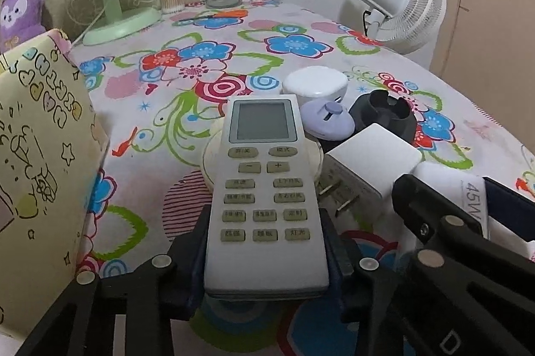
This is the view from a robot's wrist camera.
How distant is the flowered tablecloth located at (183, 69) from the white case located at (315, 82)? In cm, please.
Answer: 14.7 cm
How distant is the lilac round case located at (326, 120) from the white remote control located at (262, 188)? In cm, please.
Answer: 7.6 cm
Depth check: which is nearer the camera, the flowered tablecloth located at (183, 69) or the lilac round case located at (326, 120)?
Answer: the lilac round case
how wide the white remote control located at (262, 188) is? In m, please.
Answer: 0.043 m
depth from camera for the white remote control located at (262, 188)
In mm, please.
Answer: 110 mm
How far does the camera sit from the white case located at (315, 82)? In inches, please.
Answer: 7.9 in
